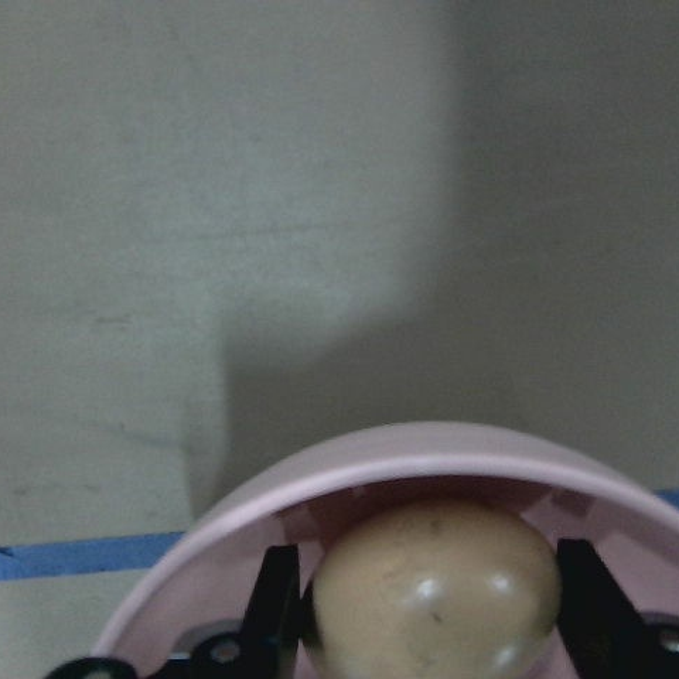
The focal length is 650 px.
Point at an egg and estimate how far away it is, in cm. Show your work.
Position in the image: (437, 587)
Edges: (310, 589), (559, 589)
Apparent span = 559 − 310 = 249 px
True span ≈ 5.0 cm
Depth = focal length × true span ÷ apparent span = 650 × 5.0 ÷ 249 = 13.1 cm
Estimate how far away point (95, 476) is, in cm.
16.2
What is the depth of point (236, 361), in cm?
15.3
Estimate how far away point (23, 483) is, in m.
0.163
